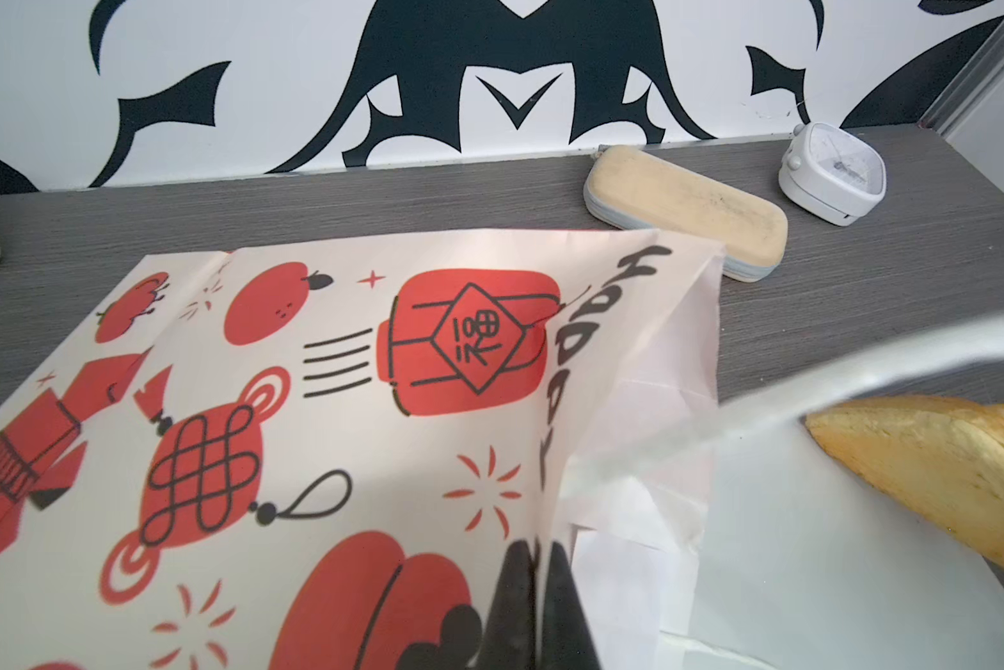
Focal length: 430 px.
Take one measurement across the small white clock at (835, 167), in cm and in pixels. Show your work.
True span ≈ 9.3 cm
Edges: (813, 213), (852, 135)
Span in pixels = √((852 - 813)² + (213 - 135)²) = 87 px
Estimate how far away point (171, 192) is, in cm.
37.2
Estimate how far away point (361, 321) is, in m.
0.176
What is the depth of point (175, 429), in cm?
16.6
